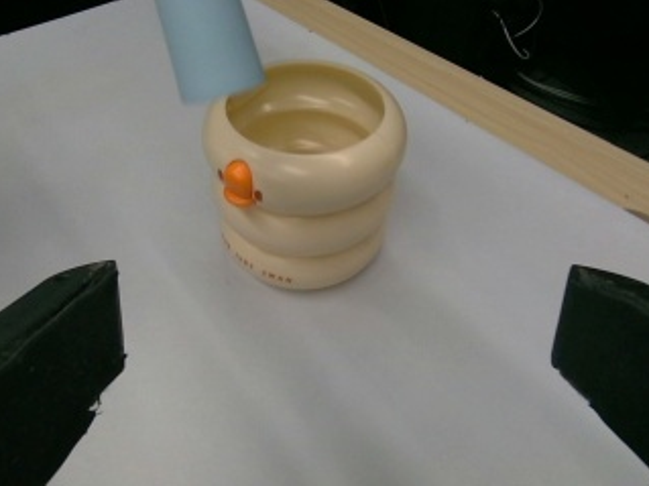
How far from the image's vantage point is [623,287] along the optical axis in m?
0.079

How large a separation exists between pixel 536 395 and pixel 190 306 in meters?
0.194

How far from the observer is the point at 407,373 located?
0.785ft

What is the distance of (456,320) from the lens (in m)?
0.261

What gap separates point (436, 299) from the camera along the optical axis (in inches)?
10.58

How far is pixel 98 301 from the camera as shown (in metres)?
0.075

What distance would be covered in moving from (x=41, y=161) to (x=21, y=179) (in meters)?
0.022

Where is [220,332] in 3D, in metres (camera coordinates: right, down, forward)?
(-0.059, 0.051, 0.246)

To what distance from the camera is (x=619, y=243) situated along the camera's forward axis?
305 mm

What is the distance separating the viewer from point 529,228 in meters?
0.308

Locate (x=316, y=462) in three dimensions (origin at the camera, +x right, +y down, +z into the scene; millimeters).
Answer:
(-4, 104, 209)

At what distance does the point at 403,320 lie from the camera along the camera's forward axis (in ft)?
0.850

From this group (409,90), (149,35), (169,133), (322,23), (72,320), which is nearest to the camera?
(72,320)

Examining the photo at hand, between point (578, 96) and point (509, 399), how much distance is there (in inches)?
64.16

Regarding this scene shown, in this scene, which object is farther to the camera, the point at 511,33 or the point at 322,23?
the point at 511,33

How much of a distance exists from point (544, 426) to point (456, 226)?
130 millimetres

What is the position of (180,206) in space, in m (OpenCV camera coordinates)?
(-0.101, -0.026, 0.302)

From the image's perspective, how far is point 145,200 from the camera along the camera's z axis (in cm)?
30.4

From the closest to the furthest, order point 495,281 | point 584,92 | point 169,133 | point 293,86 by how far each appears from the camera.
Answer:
point 293,86
point 495,281
point 169,133
point 584,92

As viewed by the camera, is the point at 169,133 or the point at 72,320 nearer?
the point at 72,320

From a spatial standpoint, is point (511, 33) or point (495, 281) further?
point (511, 33)

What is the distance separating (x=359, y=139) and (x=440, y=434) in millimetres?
164

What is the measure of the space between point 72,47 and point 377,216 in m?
0.382
